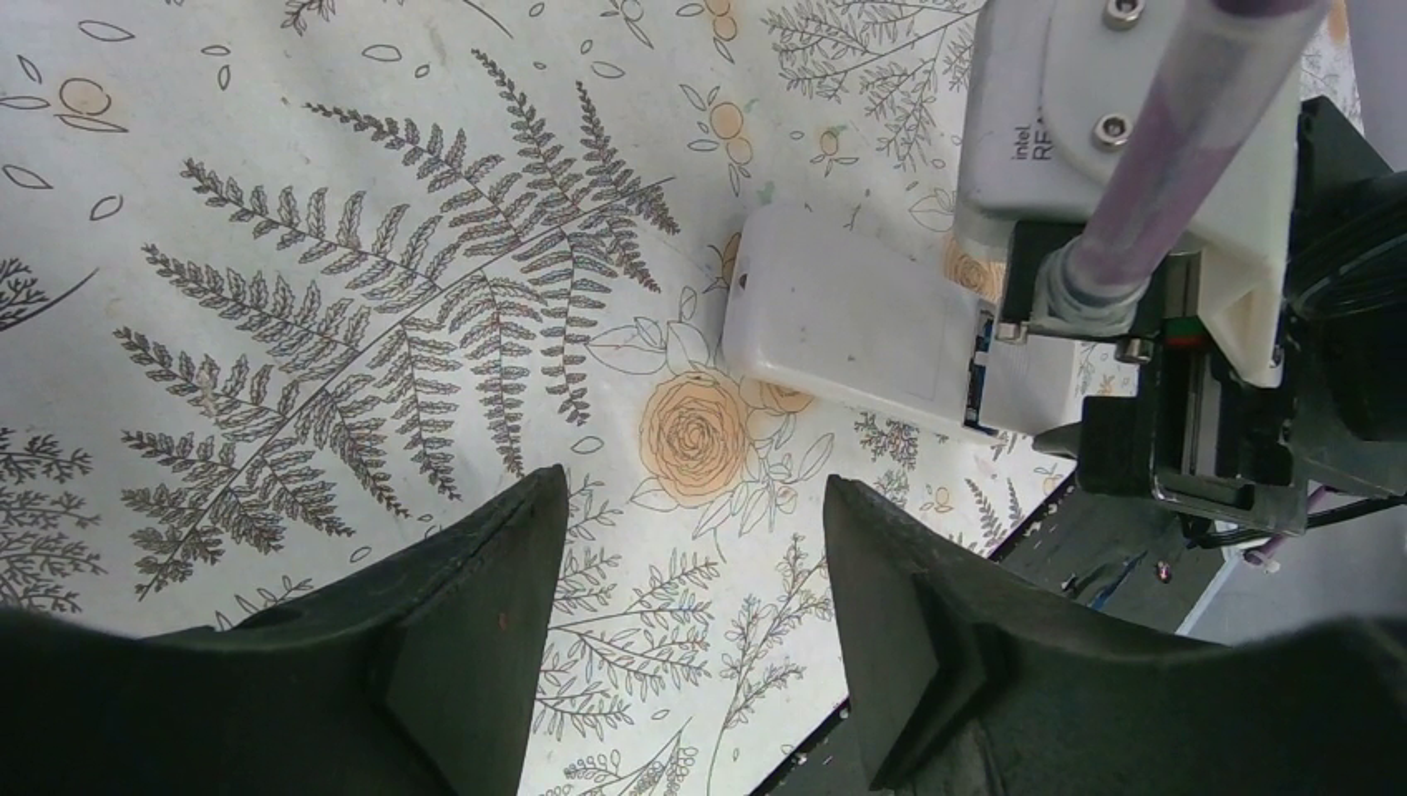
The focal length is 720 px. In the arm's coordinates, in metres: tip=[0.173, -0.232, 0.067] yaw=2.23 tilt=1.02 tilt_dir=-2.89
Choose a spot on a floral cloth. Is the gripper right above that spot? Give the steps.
Floral cloth: at (374, 214)
Spot straight below the gripper: (583, 477)
Error right in the image ≈ -0.055 m
Error up in the image ≈ 0.064 m
Image right, in the arm's axes = (cos(yaw), sin(yaw)) = (cos(2.23), sin(2.23)) = (-0.612, 0.790)
Image up, in the arm's axes = (-sin(yaw), cos(yaw)) = (-0.790, -0.612)
Move = error right · image right + error up · image up = -0.055 · (-0.612, 0.790) + 0.064 · (-0.790, -0.612) = (-0.017, -0.083) m
New position = tip + move = (0.173, -0.232) + (-0.017, -0.083) = (0.156, -0.315) m
Distance to move = √((-0.017)² + (-0.083)²) = 0.085 m
Lined up (within 0.02 m)? 0.085 ≥ 0.02, so no
